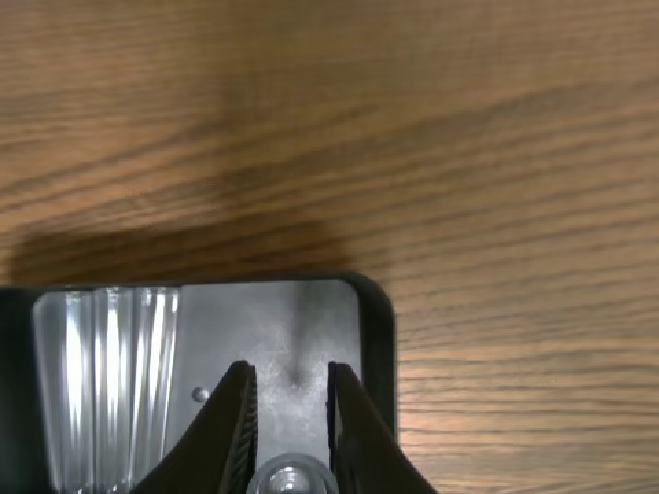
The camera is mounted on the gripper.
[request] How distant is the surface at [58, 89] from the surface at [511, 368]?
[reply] Around 10 in.
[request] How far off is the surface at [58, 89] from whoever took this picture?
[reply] Around 8 in.
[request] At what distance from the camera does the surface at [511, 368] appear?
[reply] Approximately 9 in.
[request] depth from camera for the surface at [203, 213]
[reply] 8 in from the camera.
